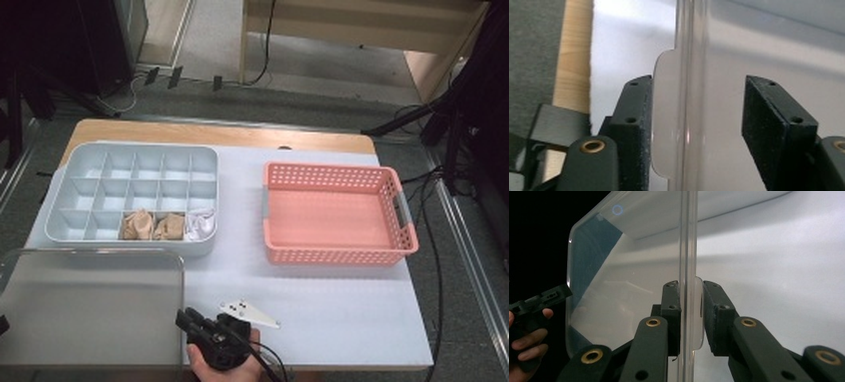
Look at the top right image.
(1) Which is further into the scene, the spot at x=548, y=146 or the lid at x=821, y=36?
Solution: The lid at x=821, y=36.
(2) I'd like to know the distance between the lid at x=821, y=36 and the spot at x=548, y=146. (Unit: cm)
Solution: Around 24.1 centimeters.
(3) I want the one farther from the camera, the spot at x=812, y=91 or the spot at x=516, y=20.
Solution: The spot at x=516, y=20.
